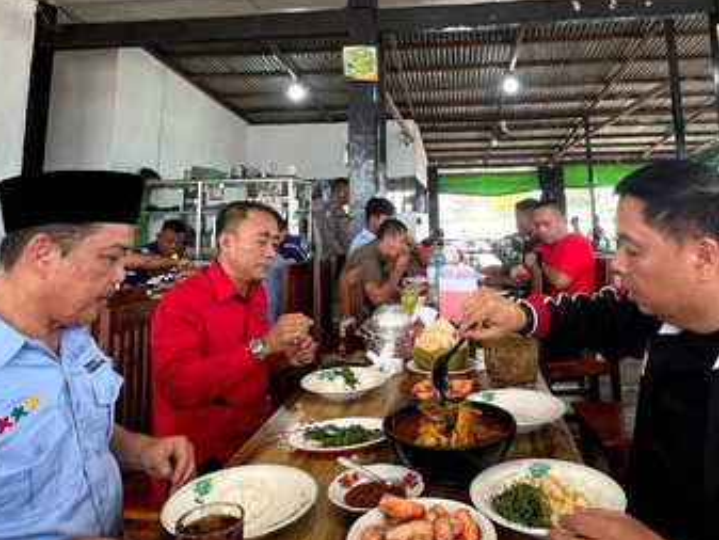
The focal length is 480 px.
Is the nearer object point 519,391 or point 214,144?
point 519,391

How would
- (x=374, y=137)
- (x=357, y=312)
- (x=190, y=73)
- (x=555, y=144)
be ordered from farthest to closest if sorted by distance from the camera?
(x=555, y=144) > (x=190, y=73) > (x=374, y=137) > (x=357, y=312)

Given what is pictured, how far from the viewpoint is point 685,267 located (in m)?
0.97

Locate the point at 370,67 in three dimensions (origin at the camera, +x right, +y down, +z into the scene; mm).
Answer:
(166, -2142, 5205)

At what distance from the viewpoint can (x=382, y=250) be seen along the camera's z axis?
12.9 feet

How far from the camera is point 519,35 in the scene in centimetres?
625

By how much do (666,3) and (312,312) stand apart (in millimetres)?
4769

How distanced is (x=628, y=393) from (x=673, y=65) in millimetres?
4666

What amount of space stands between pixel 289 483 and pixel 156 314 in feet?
3.90

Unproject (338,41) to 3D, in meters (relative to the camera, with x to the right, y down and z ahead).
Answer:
(-0.22, -3.12, 6.81)

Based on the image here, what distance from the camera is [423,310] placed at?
2.66 metres

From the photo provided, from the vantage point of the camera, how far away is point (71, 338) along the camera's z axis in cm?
125

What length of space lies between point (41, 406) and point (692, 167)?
153 cm

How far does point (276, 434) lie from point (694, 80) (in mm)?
9660

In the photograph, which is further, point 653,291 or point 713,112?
point 713,112

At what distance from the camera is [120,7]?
20.2 feet

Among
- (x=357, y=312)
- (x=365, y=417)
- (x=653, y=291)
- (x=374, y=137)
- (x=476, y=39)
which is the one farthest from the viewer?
(x=476, y=39)

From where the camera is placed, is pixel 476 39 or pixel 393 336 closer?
pixel 393 336

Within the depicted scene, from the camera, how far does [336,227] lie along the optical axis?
6418mm

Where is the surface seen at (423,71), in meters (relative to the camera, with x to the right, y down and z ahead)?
(1.10, -3.18, 7.77)

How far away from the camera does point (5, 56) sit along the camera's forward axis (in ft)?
18.3

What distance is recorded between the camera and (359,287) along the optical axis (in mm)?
3267

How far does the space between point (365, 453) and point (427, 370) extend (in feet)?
2.29
